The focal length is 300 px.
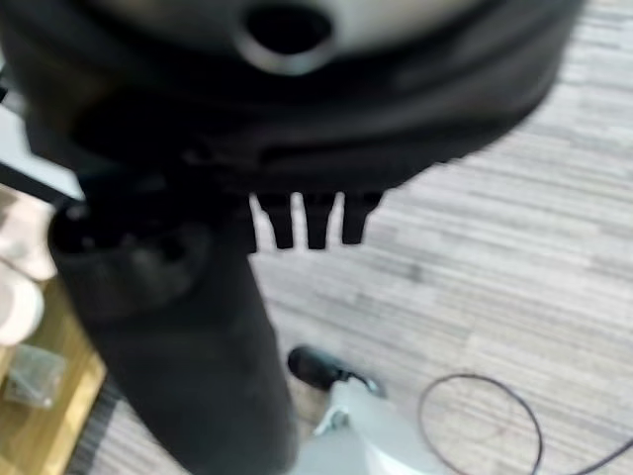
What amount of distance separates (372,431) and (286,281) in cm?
37.6

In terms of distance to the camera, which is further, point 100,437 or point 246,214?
point 100,437

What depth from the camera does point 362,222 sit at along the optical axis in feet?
0.43

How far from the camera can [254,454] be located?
0.322 feet

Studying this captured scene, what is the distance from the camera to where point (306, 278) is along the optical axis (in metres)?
0.61

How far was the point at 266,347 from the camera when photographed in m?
0.09

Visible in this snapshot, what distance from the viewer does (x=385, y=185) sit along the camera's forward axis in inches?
2.82

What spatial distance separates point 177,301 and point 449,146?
6.8 centimetres

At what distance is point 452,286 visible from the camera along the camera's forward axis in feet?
1.78

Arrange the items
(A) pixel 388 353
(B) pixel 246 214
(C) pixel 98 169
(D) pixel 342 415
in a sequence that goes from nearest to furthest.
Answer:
(C) pixel 98 169 < (B) pixel 246 214 < (D) pixel 342 415 < (A) pixel 388 353

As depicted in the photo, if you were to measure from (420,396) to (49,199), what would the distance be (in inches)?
23.97

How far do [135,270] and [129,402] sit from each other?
0.04 meters

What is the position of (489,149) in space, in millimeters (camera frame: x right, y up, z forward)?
(343, 192, 586)

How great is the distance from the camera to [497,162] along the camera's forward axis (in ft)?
1.90

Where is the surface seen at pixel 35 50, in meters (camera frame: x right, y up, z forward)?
(-0.039, 0.028, 0.041)

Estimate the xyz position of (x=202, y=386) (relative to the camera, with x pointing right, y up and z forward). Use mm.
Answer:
(-29, -36, 78)

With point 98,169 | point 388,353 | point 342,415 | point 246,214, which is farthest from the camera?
point 388,353

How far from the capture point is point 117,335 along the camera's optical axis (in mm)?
68

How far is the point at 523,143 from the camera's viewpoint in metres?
0.57

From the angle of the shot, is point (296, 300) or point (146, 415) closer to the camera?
point (146, 415)

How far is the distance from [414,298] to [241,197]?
20.70 inches

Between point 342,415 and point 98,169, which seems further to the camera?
point 342,415
